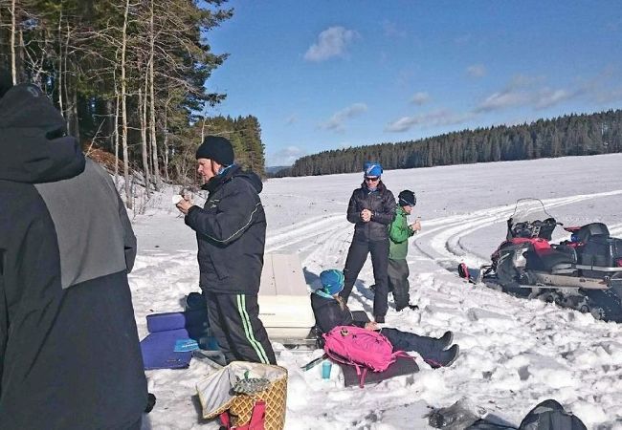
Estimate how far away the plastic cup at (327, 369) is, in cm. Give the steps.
Endpoints: (328, 359), (325, 379)
Physical span: about 17.6 cm
Span in pixels = sqrt((328 - 325)^2 + (379 - 359)^2) = 20 px
Focal length: about 500 px
Depth = focal length * physical span / span in pixels = 500 * 17.6 / 20 = 440.0 cm
